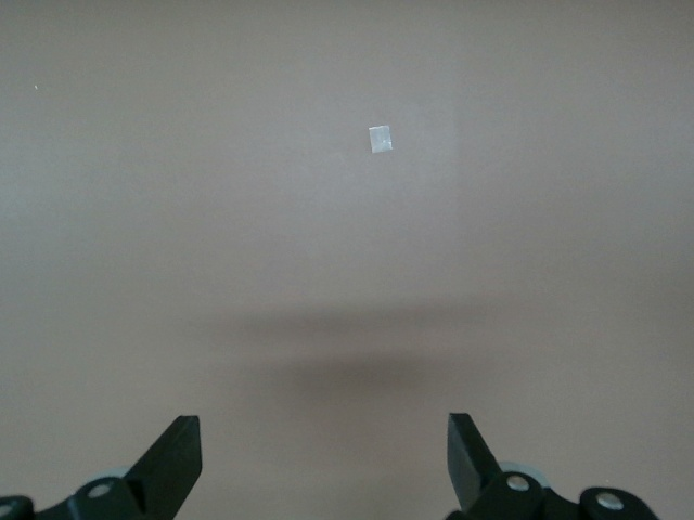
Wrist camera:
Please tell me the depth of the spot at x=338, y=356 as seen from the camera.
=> 0.532 m
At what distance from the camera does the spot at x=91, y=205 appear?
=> 0.520 m
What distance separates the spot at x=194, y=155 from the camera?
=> 0.511 m
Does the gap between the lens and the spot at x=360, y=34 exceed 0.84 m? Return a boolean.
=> false
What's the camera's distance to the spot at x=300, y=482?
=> 0.550 m
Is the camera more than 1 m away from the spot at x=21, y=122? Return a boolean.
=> false
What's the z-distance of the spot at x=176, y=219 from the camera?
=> 0.519 m
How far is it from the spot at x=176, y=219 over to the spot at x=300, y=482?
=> 0.376 m
